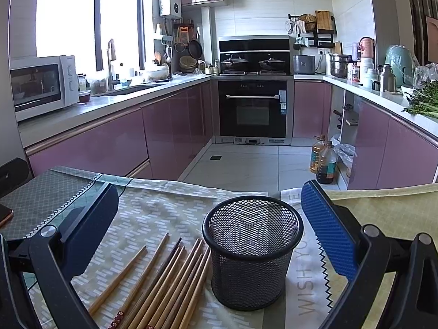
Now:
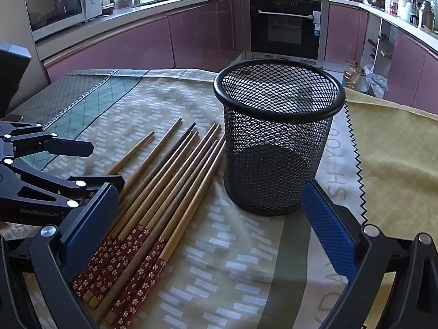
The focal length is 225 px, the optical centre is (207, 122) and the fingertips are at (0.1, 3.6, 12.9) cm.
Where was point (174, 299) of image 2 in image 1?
out of view
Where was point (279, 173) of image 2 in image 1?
[257, 277]
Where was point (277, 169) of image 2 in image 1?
[255, 274]
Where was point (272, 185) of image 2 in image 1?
[252, 287]
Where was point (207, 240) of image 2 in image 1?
out of view
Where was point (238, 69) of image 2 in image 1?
[218, 210]
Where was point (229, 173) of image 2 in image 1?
[216, 283]
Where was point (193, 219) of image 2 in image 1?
[191, 318]
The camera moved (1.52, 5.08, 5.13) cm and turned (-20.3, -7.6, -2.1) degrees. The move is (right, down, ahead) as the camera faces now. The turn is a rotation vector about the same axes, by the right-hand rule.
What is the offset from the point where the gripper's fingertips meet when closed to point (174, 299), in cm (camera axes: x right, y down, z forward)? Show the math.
In image 1: out of view, so can't triangulate
Estimated depth: about 11.4 cm
Right of the camera: about -2.2 cm
Down from the camera: about 11.8 cm
From the fingertips = (right, down, depth) - fingertips = (-2.2, 11.8, 11.4) - (0.1, 3.6, 12.9) = (-2.3, 8.2, -1.5) cm
Between the fingers? no
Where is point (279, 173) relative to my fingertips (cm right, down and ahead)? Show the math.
In image 1: (257, 277)
Lens distortion: too large to triangulate
Estimated depth: about 13.9 cm
Right of the camera: about 4.7 cm
Down from the camera: about 3.3 cm
From the fingertips = (right, down, depth) - fingertips = (4.7, 3.3, 13.9) - (0.1, 3.6, 12.9) = (4.6, -0.3, 1.0) cm
Between the fingers? maybe
